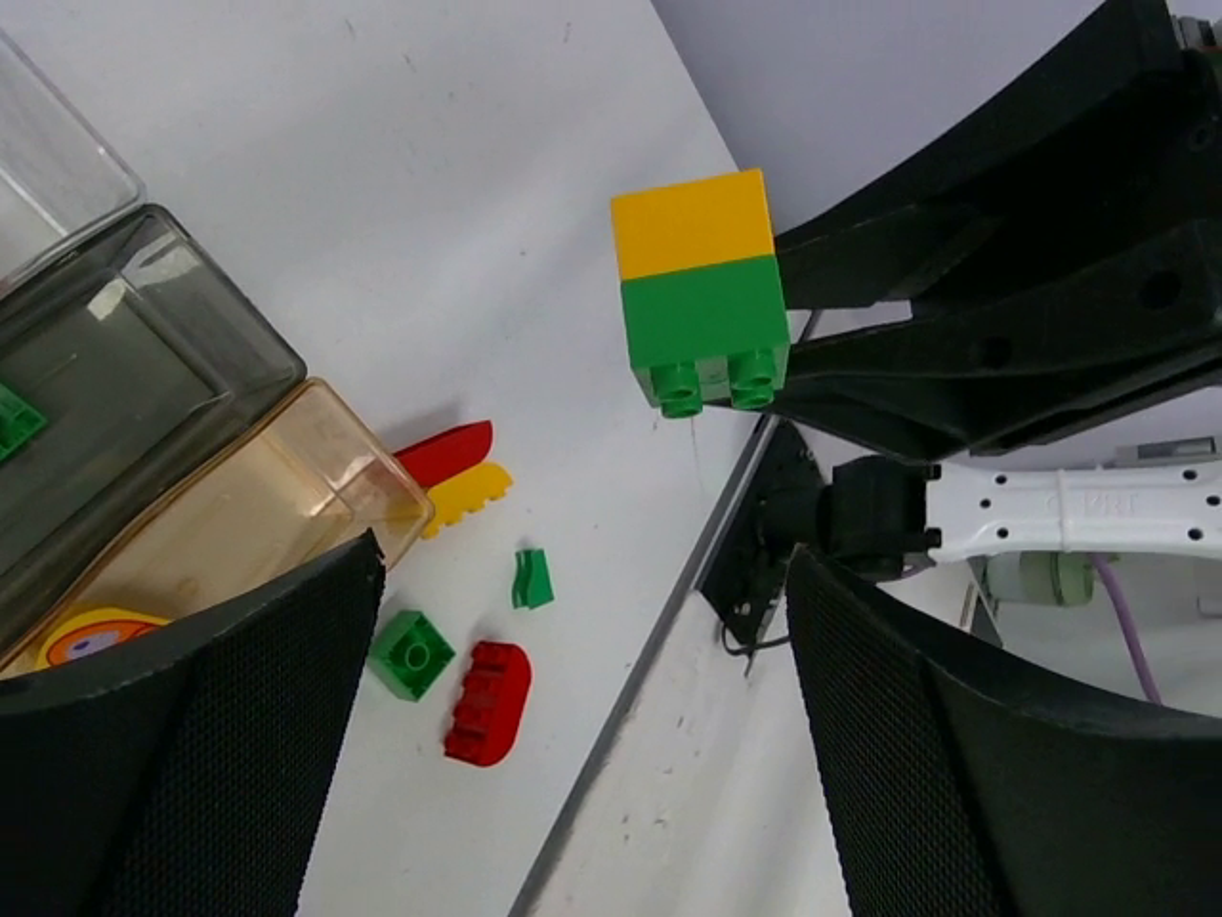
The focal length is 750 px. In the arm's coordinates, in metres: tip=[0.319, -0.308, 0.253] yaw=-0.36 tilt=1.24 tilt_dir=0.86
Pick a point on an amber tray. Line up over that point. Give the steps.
Amber tray: pixel (289, 497)
Where the gripper would land: (192, 585)
Offset right in the image ≈ 0.037 m
Offset up in the image ≈ 0.043 m
Image right, in the arm's axes = (cos(yaw), sin(yaw)) = (cos(-0.36), sin(-0.36)) = (0.936, -0.352)
Image up, in the arm's axes = (-sin(yaw), cos(yaw)) = (0.352, 0.936)
Move = offset right × image right + offset up × image up = 0.037 × (0.936, -0.352) + 0.043 × (0.352, 0.936) = (0.050, 0.027) m
Goal = tip + move = (0.319, -0.308) + (0.050, 0.027) = (0.369, -0.281) m
Length of the move = √(0.050² + 0.027²) = 0.057 m
Lined up before the move (within 0.02 m)? 0.057 ≥ 0.02, so no
